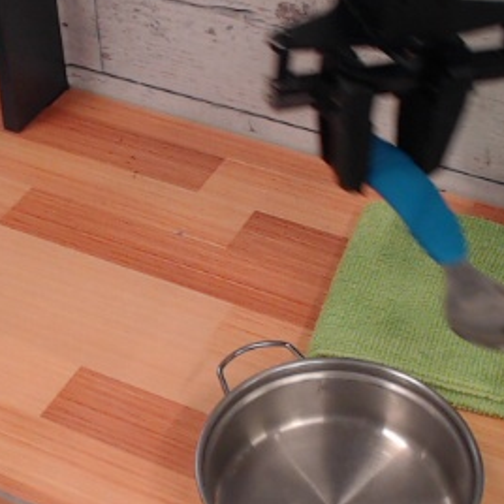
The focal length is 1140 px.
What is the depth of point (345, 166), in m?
0.446
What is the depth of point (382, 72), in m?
0.432
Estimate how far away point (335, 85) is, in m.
0.426
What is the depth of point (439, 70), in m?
0.435
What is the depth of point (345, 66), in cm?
42.4
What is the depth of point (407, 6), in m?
0.408
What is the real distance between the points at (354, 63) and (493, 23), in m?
0.055
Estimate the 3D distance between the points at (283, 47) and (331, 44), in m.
0.018
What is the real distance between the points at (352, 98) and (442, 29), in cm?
4.1
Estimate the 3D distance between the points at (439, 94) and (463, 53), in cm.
1.8
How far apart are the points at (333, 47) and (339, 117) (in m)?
0.026
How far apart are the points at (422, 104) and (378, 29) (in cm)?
5.2
